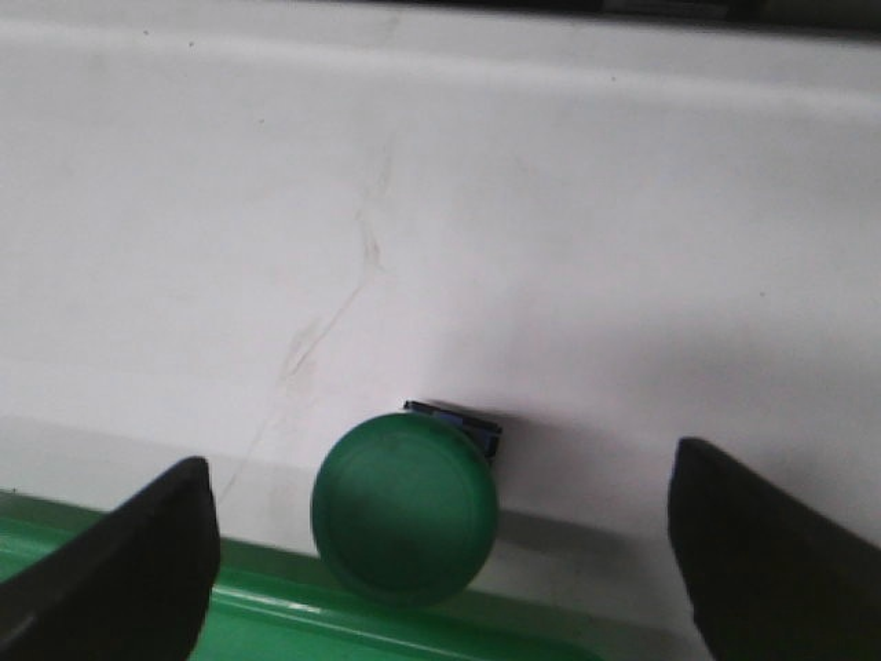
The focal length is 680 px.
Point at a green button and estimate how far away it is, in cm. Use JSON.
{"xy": [405, 503], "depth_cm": 13.8}
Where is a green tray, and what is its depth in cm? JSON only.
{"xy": [280, 609], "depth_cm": 18.5}
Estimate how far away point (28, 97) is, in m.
0.248
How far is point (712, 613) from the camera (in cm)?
10.2
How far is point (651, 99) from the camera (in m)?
0.221
